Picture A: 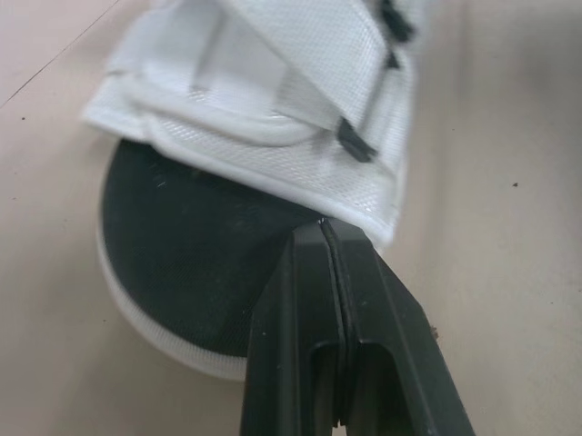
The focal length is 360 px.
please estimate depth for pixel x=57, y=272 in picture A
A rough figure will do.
Estimated at 114 millimeters.
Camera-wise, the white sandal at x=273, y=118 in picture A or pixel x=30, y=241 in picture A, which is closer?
The white sandal at x=273, y=118 in picture A is in front.
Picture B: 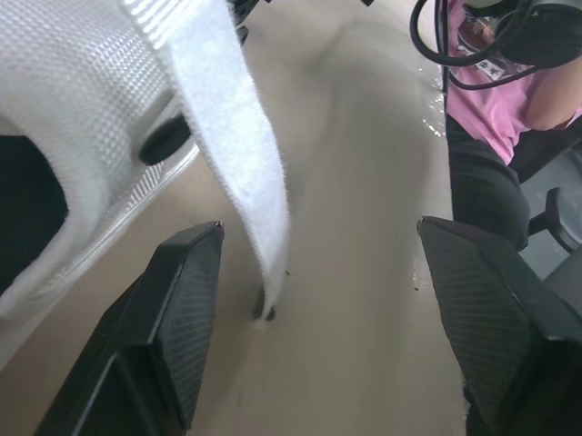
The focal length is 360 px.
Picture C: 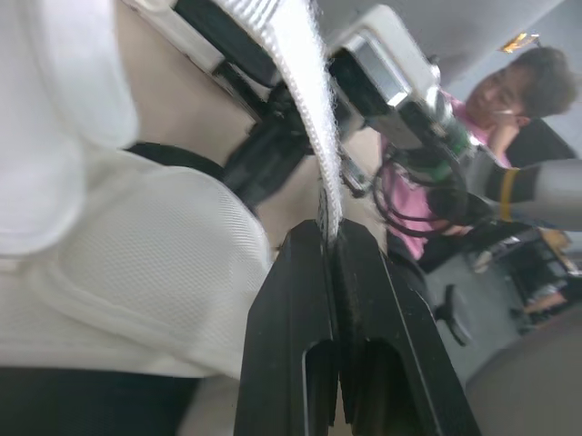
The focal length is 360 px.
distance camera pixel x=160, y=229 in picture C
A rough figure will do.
Around 134 millimeters.
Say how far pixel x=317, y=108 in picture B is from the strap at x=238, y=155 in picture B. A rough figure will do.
Somewhere around 148 millimeters.
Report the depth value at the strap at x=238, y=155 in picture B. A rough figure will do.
77 millimeters or so.
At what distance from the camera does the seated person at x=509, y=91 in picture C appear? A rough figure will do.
960 millimeters or so.
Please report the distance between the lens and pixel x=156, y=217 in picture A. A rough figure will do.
Roughly 102 millimeters.
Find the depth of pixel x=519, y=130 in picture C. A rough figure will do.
Somewhere near 998 millimeters.
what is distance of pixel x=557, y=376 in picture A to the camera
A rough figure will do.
Maybe 92 millimeters.
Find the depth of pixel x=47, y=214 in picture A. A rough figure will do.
Somewhere near 130 millimeters.
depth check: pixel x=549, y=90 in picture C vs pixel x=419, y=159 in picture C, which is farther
Pixel x=549, y=90 in picture C is further.
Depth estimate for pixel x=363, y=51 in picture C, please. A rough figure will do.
About 166 millimeters from the camera.
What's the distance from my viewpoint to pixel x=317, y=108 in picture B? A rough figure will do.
The camera is 213 millimeters from pixel x=317, y=108 in picture B.
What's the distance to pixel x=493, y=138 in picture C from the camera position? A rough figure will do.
Maybe 1006 millimeters.
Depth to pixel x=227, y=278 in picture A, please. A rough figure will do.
92 millimeters.
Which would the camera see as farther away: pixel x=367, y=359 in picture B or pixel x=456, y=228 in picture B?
Pixel x=367, y=359 in picture B is farther.
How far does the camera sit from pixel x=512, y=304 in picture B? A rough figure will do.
The depth is 61 millimeters.
